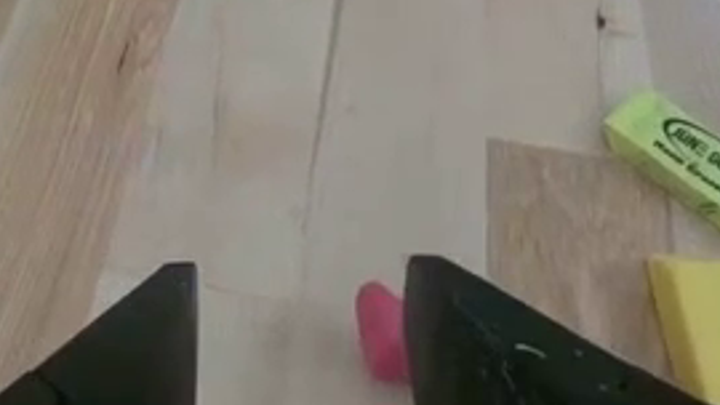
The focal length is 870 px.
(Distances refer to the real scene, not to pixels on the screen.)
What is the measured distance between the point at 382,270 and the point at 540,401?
13.0 centimetres

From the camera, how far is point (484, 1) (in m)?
0.26

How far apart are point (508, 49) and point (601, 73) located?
0.086 feet

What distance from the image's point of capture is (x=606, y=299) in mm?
211

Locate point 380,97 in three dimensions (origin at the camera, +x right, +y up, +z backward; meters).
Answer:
(0.004, 0.028, -0.232)

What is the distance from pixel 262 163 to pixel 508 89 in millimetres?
72

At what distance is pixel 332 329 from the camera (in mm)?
194

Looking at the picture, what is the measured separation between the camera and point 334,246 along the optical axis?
205 mm

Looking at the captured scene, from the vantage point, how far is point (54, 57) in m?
0.22

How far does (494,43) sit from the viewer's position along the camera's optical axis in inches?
9.80

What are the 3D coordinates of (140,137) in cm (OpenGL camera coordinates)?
(-5.6, 1.6, -21.1)

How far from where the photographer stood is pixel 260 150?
216 mm

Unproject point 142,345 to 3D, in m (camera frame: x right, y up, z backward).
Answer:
(-0.020, -0.013, -0.078)

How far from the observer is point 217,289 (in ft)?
0.64

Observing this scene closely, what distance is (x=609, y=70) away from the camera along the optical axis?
0.822 feet

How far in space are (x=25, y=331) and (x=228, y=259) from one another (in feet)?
0.16
